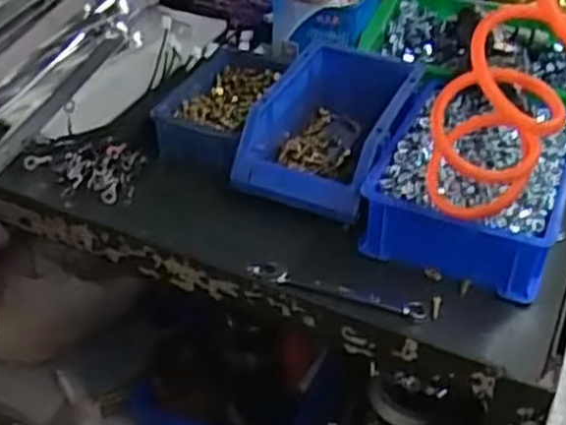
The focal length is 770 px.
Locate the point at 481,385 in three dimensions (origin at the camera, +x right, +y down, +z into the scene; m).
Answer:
(0.138, 0.120, 0.535)

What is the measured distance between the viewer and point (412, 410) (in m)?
0.917

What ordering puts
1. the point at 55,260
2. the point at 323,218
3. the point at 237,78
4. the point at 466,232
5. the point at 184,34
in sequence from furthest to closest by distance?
the point at 55,260 → the point at 184,34 → the point at 237,78 → the point at 323,218 → the point at 466,232

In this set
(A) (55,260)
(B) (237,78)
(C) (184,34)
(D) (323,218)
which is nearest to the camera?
(D) (323,218)

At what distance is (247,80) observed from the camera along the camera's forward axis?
767mm

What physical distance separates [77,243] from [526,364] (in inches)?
14.72

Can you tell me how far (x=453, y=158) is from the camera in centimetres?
51.0

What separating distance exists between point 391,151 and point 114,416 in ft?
1.767

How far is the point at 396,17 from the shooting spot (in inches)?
31.02

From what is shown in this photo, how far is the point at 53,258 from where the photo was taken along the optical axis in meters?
0.978

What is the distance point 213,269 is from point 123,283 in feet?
1.346

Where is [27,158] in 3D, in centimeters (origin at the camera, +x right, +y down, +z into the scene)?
(-22.5, -4.7, 69.4)

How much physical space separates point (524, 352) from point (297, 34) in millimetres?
394

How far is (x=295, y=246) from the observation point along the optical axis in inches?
25.96

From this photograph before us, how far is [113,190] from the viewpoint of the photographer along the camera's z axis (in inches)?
26.85

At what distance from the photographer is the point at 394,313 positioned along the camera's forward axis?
567 mm

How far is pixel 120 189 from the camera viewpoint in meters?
0.682

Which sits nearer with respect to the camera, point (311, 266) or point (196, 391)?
point (311, 266)

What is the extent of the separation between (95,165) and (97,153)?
12 mm

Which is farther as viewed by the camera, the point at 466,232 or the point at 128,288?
the point at 128,288

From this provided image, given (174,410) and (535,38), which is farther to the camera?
(174,410)

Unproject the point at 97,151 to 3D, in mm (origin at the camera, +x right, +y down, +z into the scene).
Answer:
(-165, -54, 698)

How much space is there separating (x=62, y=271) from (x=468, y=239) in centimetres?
59.0
